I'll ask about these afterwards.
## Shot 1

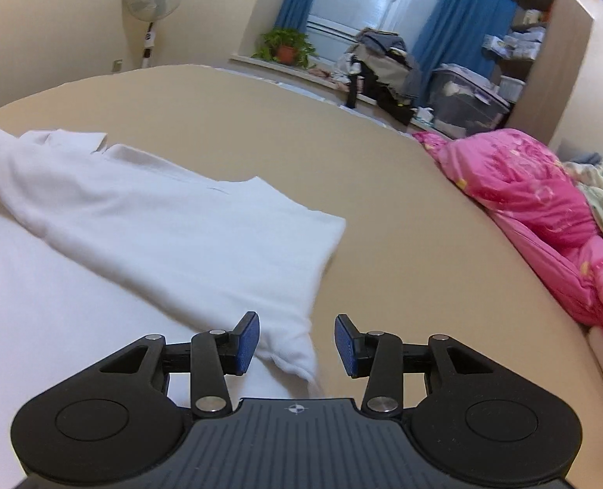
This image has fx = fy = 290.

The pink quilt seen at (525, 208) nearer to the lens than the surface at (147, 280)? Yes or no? no
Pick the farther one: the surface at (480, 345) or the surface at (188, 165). the surface at (188, 165)
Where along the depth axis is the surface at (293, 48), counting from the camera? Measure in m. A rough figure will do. approx. 1.81 meters
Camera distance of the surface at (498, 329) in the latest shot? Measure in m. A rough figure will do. approx. 0.31 meters
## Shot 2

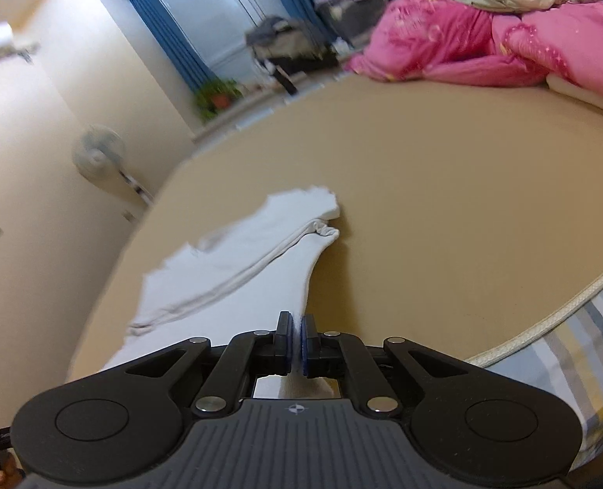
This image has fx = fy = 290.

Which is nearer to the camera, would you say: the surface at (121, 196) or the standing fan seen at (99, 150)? the standing fan seen at (99, 150)
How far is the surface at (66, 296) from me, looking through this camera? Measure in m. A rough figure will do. approx. 1.38 meters
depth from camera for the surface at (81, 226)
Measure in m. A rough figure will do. approx. 1.65 meters
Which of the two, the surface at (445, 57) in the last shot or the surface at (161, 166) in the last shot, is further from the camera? the surface at (161, 166) in the last shot
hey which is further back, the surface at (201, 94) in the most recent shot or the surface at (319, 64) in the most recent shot the surface at (201, 94) in the most recent shot
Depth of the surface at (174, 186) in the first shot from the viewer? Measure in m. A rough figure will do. approx. 0.29 meters
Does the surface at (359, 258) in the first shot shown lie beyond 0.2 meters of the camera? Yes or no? yes
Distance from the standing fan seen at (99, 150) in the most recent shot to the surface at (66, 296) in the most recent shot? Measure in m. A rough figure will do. approx. 1.05 meters
